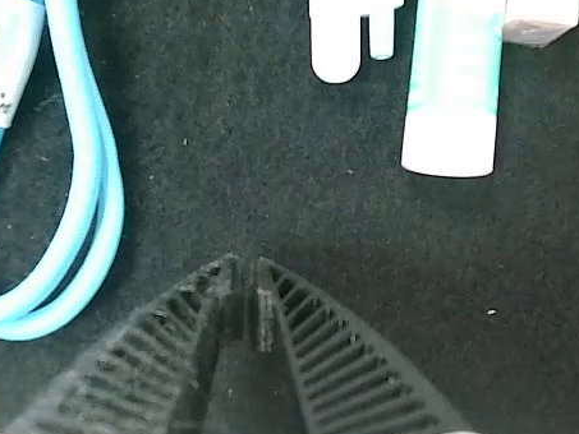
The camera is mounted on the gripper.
> Depth estimate for the surface at x=304, y=292, please. Roughly is fine. Write numbers in words.
twelve centimetres
> How far into the scene is the surface at x=455, y=396, counting from the camera? Roughly is fine. Write numbers in words.
fifteen centimetres
> Say whether the surface at x=4, y=86 is located less than 26 centimetres from the camera that shot this. (yes/no)
yes
> If I'm looking through this camera, how far away is the surface at x=405, y=313? Roughly is fine. Write numbers in words.
fifteen centimetres
> Guess how far the surface at x=88, y=276 is from the lens. Roughly is fine. Write numbers in words.
fourteen centimetres
> Of the two, the surface at x=246, y=202 and the surface at x=441, y=421, which one is farther back?
the surface at x=246, y=202
> If you measured straight from the surface at x=246, y=202 to the surface at x=405, y=313 with a ruler, what would you get? Roughly is fine. Write numbers in words.
five centimetres
